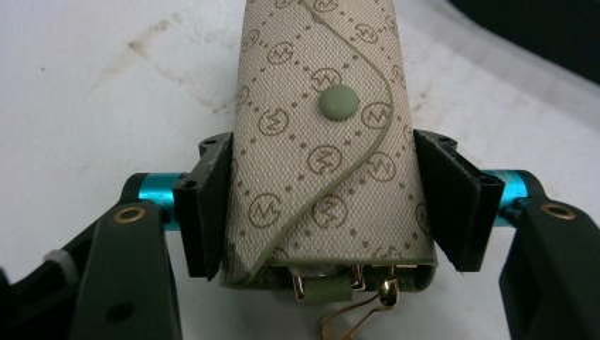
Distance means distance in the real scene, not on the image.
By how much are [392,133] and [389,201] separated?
0.066 feet

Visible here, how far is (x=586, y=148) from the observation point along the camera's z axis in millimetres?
122

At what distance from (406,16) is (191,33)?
0.351 ft

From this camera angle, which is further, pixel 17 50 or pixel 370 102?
pixel 17 50

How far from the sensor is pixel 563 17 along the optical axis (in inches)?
4.97

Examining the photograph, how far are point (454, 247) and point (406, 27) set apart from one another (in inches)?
4.56

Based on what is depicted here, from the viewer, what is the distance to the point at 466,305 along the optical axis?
0.10m

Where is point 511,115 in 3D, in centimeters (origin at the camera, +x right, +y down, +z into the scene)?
(9.0, -2.3, 12.8)

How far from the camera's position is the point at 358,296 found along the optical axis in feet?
0.32

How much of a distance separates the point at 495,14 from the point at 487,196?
118 mm

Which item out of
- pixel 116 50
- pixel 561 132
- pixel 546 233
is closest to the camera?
pixel 546 233

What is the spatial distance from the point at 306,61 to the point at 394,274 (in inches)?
2.58

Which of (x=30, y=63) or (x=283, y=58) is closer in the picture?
(x=283, y=58)

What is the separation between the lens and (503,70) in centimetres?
13.9

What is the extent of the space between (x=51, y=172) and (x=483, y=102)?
178 millimetres

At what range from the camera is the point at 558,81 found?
136mm

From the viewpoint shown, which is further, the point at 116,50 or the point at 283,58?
the point at 116,50

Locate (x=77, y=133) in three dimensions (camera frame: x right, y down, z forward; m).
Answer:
(-0.091, -0.015, 0.126)

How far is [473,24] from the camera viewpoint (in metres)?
0.15

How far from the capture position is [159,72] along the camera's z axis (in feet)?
0.46

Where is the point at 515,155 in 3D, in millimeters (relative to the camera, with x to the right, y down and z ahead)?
(86, -6, 121)

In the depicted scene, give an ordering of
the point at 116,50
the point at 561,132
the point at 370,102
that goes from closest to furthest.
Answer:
1. the point at 370,102
2. the point at 561,132
3. the point at 116,50

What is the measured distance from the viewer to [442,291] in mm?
99
